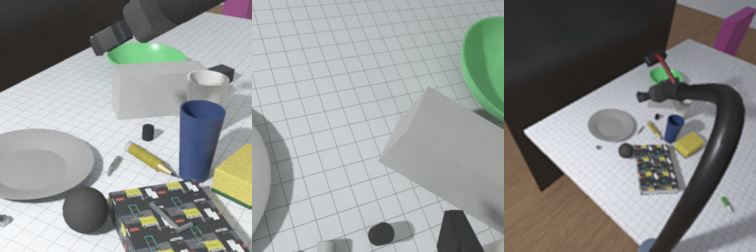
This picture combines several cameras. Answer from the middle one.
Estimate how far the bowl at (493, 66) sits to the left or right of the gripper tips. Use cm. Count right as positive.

23

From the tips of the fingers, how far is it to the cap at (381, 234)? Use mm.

204

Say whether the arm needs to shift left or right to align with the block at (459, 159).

right

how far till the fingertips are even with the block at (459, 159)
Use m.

0.15

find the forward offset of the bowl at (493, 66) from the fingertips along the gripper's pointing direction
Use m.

0.37

